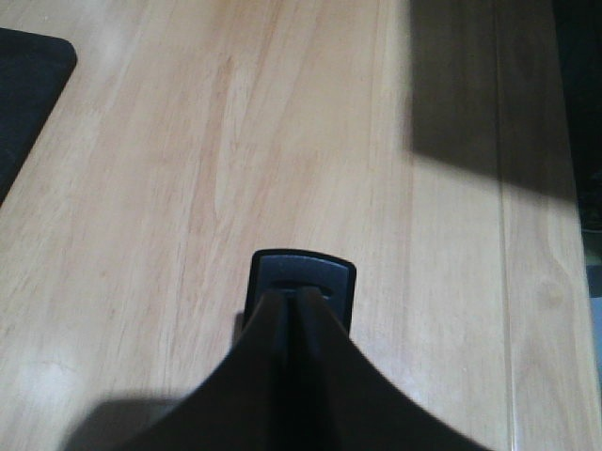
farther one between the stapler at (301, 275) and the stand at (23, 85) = The stand.
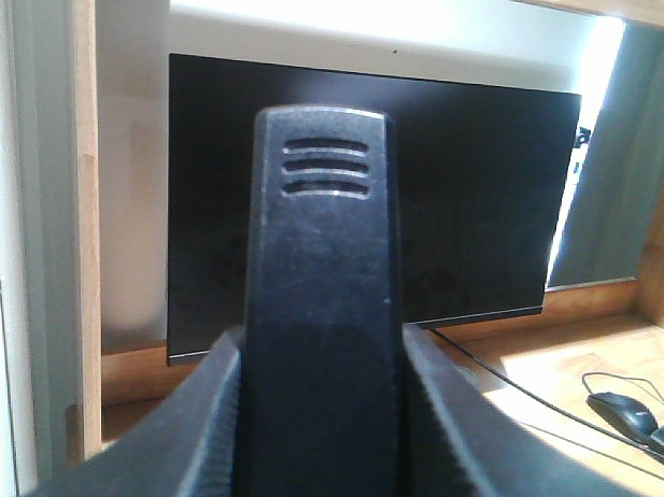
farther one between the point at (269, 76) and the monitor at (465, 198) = The monitor at (465, 198).
